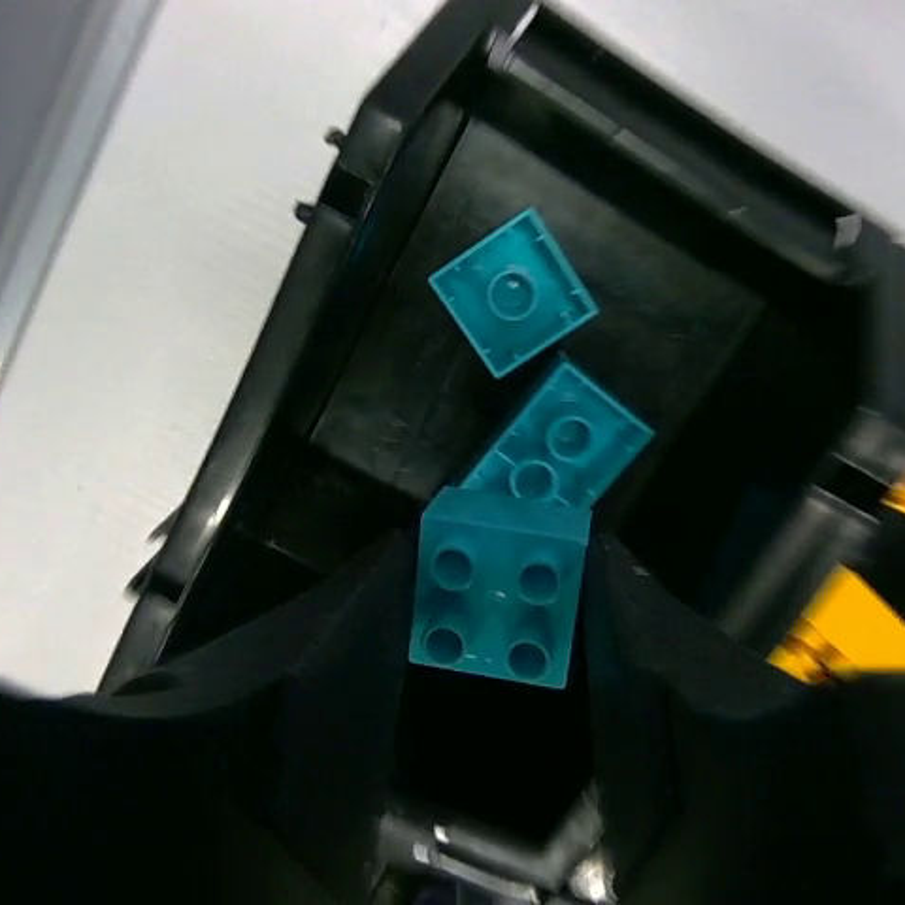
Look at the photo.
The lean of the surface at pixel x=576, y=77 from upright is 41 deg.
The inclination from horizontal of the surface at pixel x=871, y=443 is 14 deg.
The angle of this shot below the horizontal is 72 deg.
